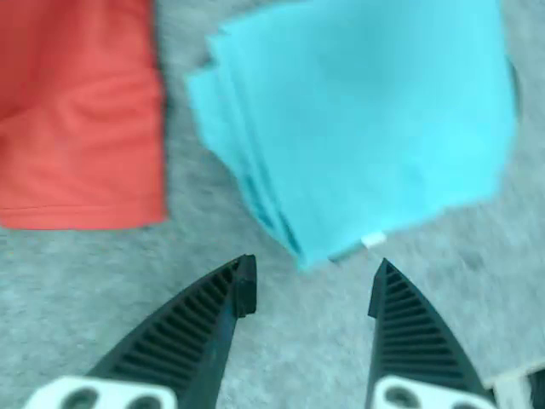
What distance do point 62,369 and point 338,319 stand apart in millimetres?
190

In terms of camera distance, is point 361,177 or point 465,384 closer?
point 465,384

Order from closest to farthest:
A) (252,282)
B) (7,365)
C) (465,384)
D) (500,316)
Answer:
(465,384) → (252,282) → (7,365) → (500,316)

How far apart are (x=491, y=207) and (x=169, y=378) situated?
27.2 cm

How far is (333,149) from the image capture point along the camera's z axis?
0.734 feet

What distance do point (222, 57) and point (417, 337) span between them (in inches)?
6.51

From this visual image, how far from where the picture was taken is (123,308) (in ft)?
0.83

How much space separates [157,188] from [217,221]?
0.143 ft

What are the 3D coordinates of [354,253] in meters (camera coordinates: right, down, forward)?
(0.053, 0.035, 0.274)

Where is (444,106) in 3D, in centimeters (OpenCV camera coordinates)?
(9.6, -5.7, 22.6)

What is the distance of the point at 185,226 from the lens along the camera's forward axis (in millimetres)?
254

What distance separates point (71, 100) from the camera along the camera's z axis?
0.23 meters

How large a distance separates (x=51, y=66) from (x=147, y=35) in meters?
0.06

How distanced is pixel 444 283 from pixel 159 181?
217 mm

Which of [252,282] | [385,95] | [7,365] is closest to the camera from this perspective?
[252,282]

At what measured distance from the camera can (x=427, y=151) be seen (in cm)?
22.8

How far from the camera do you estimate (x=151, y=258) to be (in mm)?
254

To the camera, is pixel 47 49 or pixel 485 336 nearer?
pixel 47 49

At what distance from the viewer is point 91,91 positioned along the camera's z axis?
236 millimetres

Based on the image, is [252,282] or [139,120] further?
[139,120]

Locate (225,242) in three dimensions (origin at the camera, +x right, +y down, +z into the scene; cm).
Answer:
(-3.7, 2.5, 25.9)

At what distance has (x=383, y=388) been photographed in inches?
2.94

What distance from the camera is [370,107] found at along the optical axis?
8.76 inches
